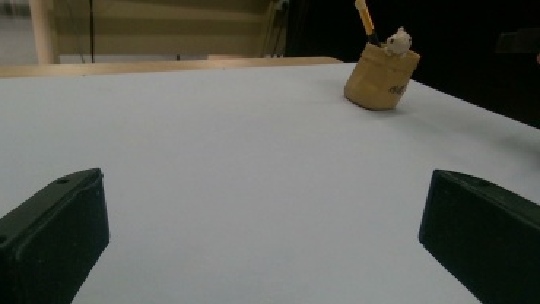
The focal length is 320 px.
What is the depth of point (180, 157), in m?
0.262
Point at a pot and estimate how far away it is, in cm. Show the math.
Pixel: (380, 75)
Edge pixels: (356, 63), (407, 88)
Size in the image = √((407 − 356)² + (88 − 63)²) = 57 px
True size ≈ 7.9 cm
Distance = focal length × true size ÷ size in the image = 320 × 7.9 ÷ 57 = 44.4 cm
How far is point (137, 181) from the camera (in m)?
0.227
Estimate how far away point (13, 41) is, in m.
2.346
